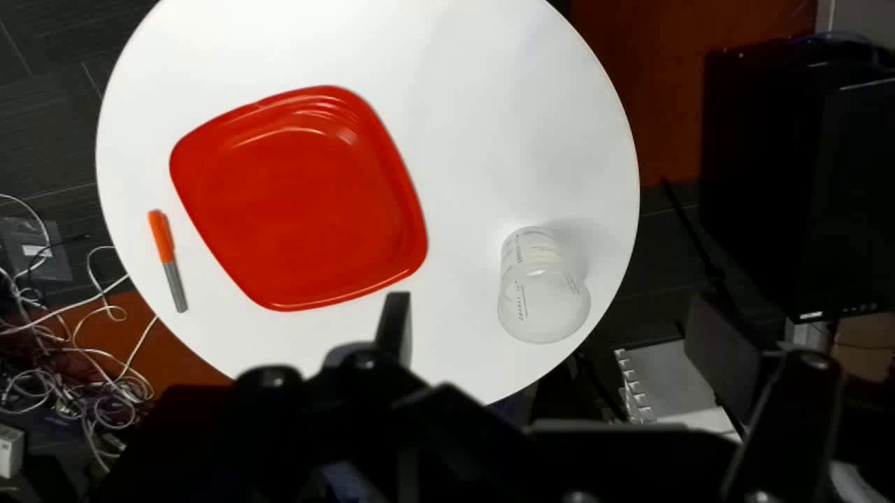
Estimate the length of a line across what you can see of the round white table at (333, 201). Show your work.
True size: about 61.9 cm
Edge pixels: (101, 201), (639, 201)
Size in the image = 639 - 101 = 538 px
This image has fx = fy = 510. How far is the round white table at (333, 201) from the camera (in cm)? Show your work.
Depth = focal length * true size / size in the image = 510 * 61.9 / 538 = 58.7 cm
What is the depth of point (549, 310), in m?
0.539
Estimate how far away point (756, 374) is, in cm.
12.6
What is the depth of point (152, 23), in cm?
49.5
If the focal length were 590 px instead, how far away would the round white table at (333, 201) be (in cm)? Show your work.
Depth = focal length * true size / size in the image = 590 * 61.9 / 538 = 67.9 cm
